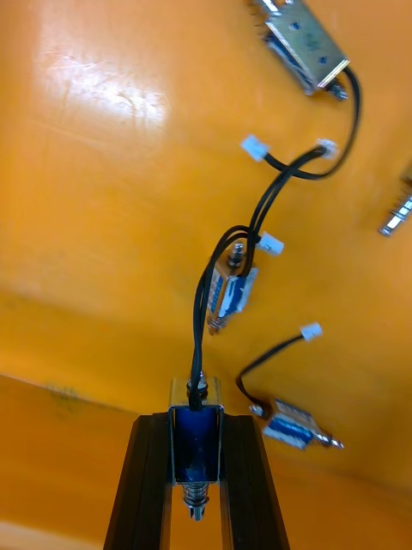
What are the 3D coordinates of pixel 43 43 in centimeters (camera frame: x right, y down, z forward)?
(-6.1, -8.7, 13.1)

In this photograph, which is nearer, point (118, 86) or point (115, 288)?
point (118, 86)

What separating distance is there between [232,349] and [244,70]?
129 millimetres

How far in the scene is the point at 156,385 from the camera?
0.602 ft

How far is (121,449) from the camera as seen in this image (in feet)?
0.56

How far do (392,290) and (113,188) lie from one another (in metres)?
0.14

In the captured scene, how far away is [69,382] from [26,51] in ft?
0.52

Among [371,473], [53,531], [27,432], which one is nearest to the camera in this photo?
[53,531]

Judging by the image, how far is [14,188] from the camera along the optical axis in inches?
5.86

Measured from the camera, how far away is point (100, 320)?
17.0cm

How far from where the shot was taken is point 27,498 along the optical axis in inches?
5.36

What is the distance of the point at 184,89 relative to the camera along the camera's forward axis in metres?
0.14

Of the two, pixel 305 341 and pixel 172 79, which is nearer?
pixel 172 79

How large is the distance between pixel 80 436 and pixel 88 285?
0.08 meters

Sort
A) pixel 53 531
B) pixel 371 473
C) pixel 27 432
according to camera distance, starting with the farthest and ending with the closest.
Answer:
pixel 371 473
pixel 27 432
pixel 53 531

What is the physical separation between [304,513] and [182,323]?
11.7 cm

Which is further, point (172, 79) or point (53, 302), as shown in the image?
point (53, 302)

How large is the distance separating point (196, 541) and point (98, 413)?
3.04 inches

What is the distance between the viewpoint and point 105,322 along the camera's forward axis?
171 millimetres

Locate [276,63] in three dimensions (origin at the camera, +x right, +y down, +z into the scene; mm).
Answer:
(31, -81, 133)

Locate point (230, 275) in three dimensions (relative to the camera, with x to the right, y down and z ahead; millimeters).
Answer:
(14, 4, 150)

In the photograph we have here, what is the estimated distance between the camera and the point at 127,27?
0.13 m

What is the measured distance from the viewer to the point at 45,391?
0.18 metres
